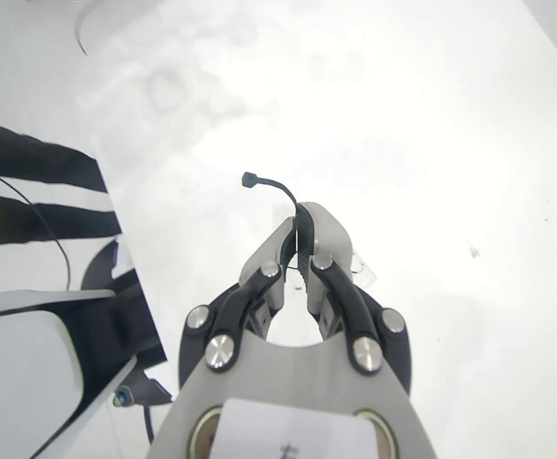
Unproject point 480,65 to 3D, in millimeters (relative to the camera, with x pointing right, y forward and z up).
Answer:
(222, 232, 178)

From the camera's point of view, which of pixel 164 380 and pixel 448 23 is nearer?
pixel 448 23

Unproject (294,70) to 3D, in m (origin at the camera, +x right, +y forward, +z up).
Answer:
(-0.001, 0.266, 0.199)

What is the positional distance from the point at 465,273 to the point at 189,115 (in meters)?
0.414

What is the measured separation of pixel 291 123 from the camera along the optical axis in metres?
0.262

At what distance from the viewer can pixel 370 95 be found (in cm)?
24.9

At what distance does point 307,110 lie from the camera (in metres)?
0.260

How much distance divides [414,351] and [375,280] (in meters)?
0.088

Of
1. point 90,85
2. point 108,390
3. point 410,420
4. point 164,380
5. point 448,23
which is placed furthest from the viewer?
point 164,380

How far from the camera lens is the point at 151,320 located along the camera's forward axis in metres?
0.554

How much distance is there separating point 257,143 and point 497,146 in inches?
11.31

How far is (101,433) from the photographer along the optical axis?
0.996 metres

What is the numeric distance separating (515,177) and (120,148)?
20.93 inches

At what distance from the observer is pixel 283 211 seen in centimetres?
25.6

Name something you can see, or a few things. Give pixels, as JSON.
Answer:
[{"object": "thin black zip tie", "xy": [249, 180]}]

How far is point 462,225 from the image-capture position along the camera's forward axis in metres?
0.222

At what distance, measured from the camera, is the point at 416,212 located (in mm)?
231

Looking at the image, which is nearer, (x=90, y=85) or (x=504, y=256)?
(x=504, y=256)
